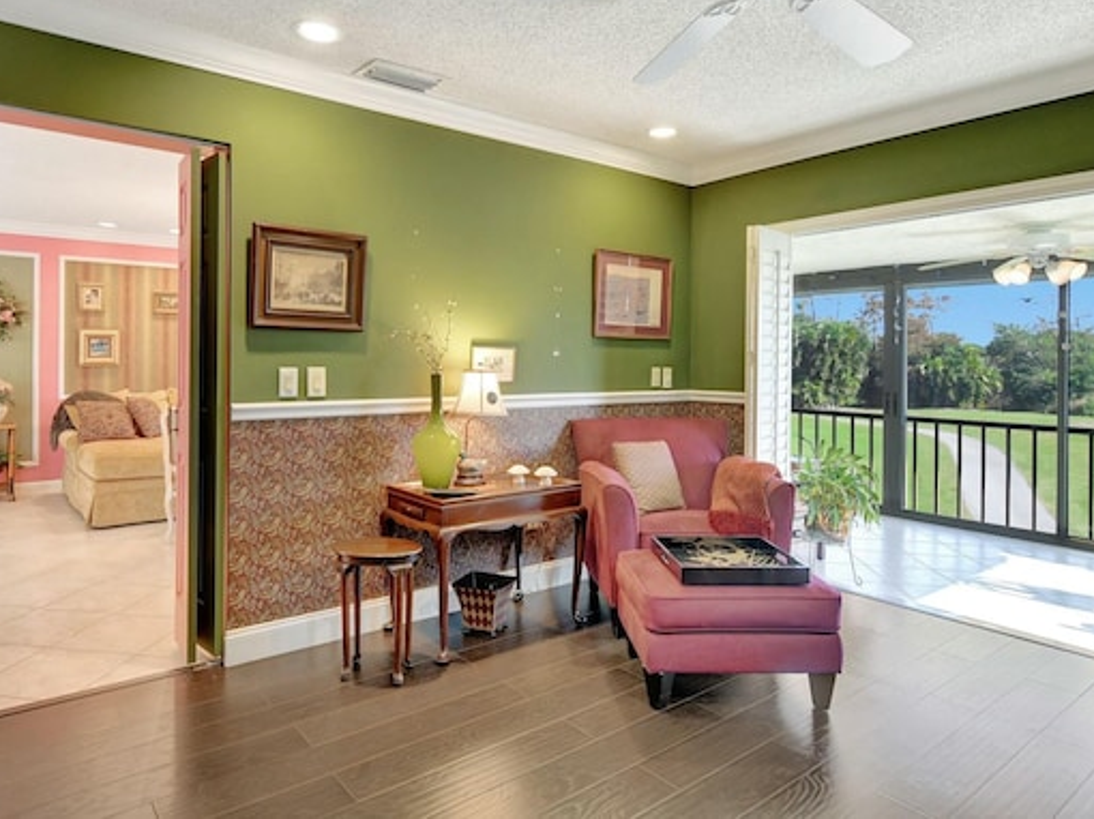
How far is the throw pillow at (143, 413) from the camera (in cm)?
619.9
